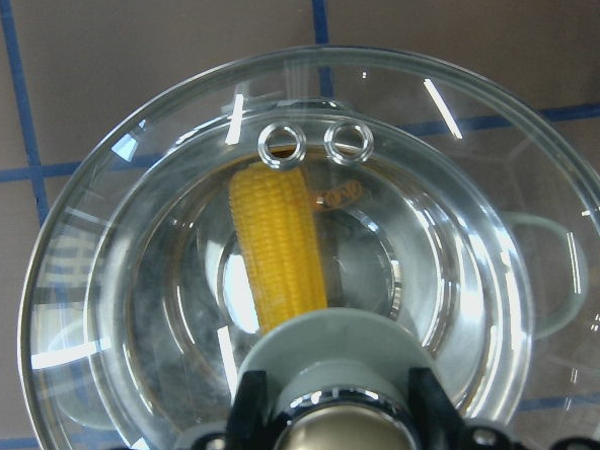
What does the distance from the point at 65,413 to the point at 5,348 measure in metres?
0.272

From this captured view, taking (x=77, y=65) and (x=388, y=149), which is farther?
(x=77, y=65)

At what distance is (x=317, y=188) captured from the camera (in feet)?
0.859

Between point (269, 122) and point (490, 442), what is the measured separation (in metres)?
0.137

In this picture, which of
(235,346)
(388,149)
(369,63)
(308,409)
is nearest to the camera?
(308,409)

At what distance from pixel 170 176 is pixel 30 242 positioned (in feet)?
0.859

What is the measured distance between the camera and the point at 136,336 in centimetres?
22.4

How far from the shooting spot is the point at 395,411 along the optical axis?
128 millimetres

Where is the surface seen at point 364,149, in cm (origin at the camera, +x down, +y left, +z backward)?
(-3.6, -3.1, -22.5)

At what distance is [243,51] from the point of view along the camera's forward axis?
1.172ft

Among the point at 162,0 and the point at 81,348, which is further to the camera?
the point at 162,0

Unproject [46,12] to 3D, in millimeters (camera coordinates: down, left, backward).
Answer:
(-164, 196, -359)

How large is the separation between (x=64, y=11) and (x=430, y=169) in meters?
0.310

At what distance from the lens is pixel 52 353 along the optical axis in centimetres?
18.9

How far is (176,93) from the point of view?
0.582 ft

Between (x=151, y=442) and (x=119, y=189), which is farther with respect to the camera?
(x=151, y=442)

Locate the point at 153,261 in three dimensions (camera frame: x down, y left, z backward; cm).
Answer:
(1.8, 7.1, -22.7)

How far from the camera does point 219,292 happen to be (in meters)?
0.273

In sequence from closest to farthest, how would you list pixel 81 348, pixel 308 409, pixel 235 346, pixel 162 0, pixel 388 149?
1. pixel 308 409
2. pixel 81 348
3. pixel 388 149
4. pixel 235 346
5. pixel 162 0

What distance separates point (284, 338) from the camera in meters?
0.150

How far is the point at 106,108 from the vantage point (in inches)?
14.57

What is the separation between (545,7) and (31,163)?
41.7 cm

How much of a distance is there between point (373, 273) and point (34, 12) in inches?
12.76
